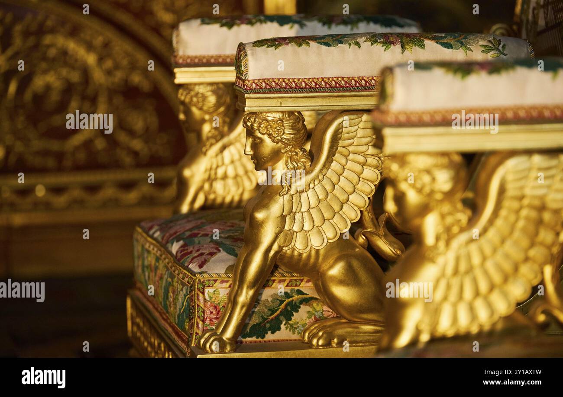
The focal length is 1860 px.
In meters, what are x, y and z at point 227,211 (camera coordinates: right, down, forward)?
(-0.17, 0.04, 5.70)

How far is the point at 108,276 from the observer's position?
918 centimetres

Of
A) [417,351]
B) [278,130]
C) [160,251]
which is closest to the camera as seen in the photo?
[417,351]

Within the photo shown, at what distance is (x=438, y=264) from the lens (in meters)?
3.16

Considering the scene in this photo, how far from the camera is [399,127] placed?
2973 mm

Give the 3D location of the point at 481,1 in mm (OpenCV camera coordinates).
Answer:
(737, -725, 6832)

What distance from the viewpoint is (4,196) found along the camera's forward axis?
9.44 meters

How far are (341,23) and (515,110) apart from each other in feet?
8.44

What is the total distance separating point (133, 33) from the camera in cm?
968

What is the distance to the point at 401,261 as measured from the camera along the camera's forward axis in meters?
3.31

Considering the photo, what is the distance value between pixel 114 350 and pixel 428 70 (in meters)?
3.68

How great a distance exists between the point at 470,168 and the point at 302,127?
0.89 metres

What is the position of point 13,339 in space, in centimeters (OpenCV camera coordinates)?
(-99, 52, 688)

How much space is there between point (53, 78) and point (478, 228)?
6526 millimetres

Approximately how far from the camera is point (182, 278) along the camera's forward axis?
4.61 m

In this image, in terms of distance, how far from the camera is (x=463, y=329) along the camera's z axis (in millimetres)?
3160

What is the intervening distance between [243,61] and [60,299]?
4.38 meters

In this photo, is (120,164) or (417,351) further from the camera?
(120,164)

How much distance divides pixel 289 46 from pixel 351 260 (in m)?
0.55

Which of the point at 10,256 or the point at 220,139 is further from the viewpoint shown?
the point at 10,256

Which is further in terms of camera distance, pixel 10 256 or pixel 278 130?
pixel 10 256

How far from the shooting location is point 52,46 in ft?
31.0

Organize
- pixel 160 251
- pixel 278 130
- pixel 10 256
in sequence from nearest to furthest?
pixel 278 130 → pixel 160 251 → pixel 10 256
